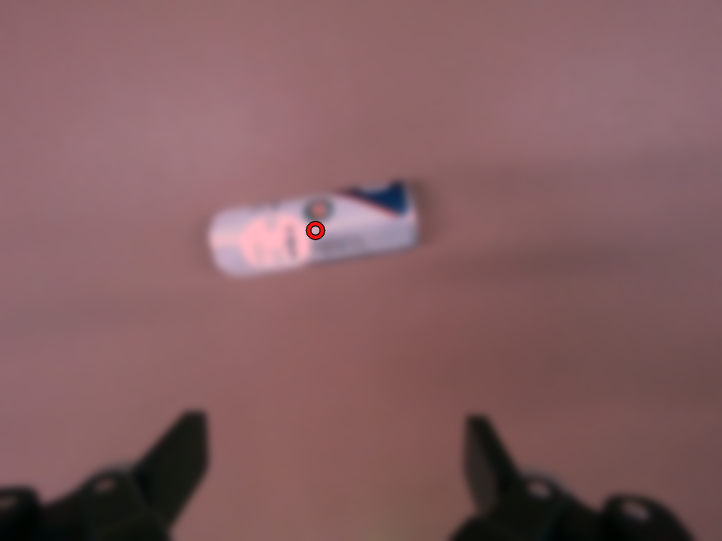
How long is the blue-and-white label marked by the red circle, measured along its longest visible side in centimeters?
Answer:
21.1 cm
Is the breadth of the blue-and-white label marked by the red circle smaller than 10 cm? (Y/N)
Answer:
Y
